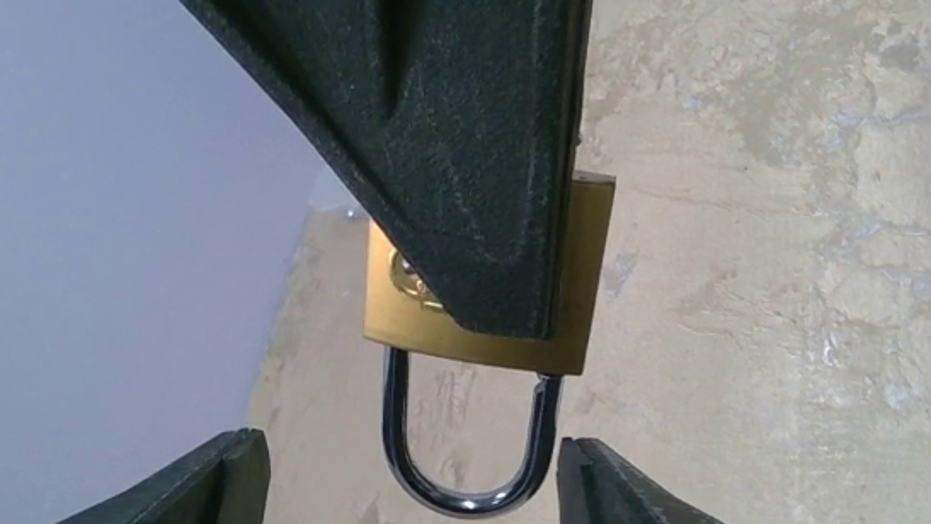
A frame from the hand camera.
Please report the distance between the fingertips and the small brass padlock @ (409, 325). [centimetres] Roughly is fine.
My estimate: 4 cm.

